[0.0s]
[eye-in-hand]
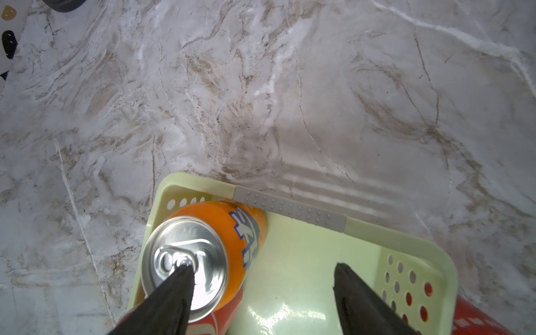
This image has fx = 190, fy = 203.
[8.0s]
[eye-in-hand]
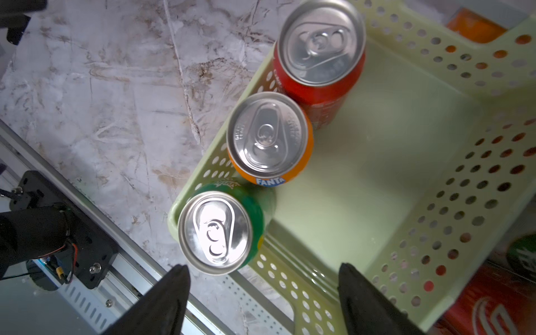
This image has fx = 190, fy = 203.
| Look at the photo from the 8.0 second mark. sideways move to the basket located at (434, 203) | 169 millimeters right |
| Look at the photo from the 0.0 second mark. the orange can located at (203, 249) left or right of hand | left |
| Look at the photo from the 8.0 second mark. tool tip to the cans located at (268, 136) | 75 millimeters |
